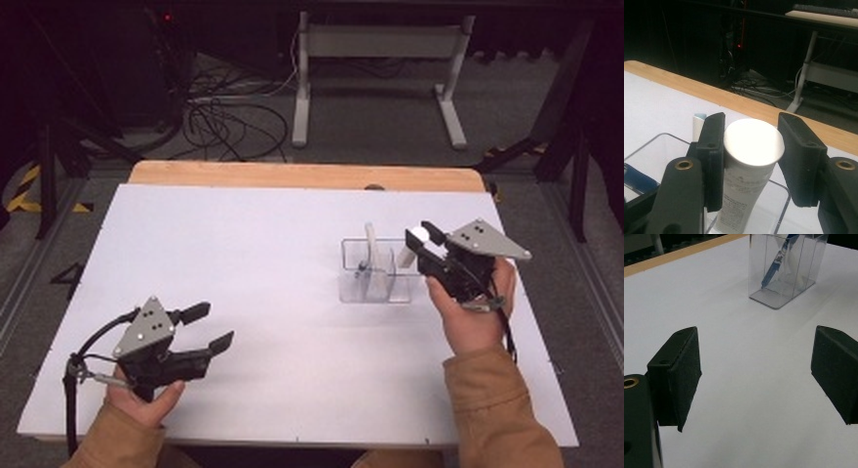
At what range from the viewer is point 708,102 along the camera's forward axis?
0.445 m

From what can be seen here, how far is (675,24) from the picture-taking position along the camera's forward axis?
1370 mm

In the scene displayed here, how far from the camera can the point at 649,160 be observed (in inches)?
7.41

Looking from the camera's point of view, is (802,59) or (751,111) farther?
(802,59)

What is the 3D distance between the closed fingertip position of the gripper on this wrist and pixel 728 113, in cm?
30.9

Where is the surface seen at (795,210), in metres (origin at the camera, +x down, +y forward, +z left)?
(0.114, 0.263, -0.066)

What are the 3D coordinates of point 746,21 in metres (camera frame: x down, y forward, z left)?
(-0.894, 1.973, -0.047)

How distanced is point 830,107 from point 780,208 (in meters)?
1.887

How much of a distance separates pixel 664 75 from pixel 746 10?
26.43 inches

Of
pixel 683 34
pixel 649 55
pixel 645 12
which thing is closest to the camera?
pixel 645 12

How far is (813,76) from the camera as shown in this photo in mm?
1673

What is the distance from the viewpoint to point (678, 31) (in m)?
1.404

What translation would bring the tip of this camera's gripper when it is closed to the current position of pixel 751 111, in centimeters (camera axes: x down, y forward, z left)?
(-1.8, 35.6, -2.0)

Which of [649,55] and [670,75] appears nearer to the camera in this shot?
[670,75]

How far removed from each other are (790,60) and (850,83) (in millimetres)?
500

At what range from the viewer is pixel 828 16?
3.766ft

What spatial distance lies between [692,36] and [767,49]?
724mm

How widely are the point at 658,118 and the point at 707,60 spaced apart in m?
1.261

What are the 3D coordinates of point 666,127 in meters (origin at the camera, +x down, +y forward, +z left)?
(0.018, 0.364, 0.131)

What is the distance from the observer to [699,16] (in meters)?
1.401

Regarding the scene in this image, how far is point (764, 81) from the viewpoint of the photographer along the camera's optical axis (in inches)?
85.64

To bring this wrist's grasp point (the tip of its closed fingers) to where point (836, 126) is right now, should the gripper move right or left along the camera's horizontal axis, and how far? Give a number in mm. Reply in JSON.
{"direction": "right", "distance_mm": 726}

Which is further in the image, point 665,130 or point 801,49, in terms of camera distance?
point 801,49

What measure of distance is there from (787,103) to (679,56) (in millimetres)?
972

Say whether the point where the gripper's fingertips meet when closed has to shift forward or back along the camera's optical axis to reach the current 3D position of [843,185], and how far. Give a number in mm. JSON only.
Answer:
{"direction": "back", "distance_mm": 52}

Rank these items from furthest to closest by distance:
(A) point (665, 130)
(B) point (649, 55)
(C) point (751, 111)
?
1. (B) point (649, 55)
2. (C) point (751, 111)
3. (A) point (665, 130)

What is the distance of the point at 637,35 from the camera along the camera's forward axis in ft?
4.051
